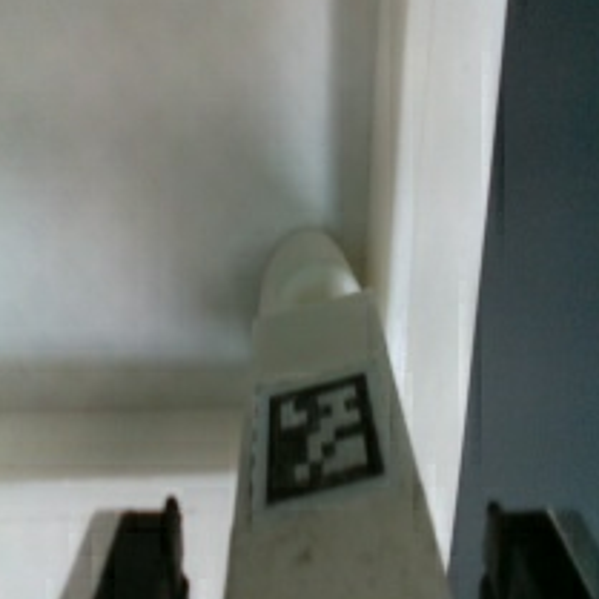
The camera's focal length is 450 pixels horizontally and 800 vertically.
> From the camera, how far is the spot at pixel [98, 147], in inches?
5.4 inches.
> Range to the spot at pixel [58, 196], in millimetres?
136 millimetres.
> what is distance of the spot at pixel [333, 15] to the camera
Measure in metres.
0.140 metres.
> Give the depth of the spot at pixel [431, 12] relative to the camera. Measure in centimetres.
11.7 centimetres.
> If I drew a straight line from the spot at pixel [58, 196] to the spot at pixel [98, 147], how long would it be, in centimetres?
1.5 centimetres.
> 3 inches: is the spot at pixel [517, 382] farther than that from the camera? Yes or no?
Yes.
